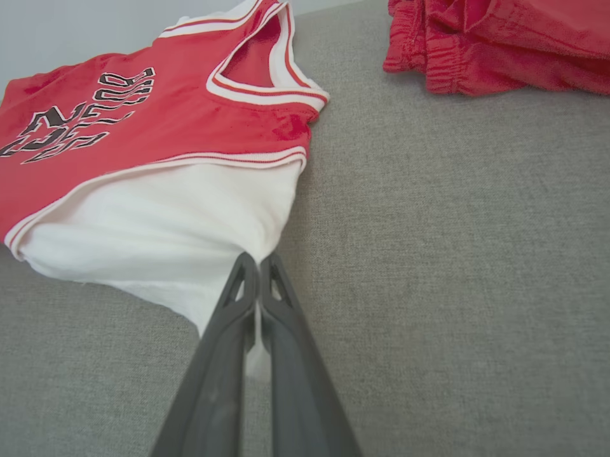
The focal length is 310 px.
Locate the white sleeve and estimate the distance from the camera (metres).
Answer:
(168,235), 0.123 metres

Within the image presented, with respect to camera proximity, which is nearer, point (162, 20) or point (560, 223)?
point (560, 223)

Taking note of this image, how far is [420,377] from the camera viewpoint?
0.121 m

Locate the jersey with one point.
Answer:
(73, 146)

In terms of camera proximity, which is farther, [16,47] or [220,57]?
[16,47]

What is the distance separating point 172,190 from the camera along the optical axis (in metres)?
0.133

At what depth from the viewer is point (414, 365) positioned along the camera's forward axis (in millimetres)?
123

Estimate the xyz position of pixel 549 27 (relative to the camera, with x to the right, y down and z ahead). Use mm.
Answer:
(114, -94, 151)

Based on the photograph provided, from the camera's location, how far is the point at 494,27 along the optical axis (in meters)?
0.154

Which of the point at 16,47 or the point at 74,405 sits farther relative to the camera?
the point at 16,47

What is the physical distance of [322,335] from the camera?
5.28 inches

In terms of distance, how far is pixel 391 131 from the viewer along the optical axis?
186 mm

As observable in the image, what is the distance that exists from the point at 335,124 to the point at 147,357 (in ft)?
0.545

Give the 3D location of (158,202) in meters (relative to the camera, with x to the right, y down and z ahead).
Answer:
(-0.062, -0.011, 0.127)

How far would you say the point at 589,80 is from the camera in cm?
17.1

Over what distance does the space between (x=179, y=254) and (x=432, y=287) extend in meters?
0.105

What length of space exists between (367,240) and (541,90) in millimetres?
138

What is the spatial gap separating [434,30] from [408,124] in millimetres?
55

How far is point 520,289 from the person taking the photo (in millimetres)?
132
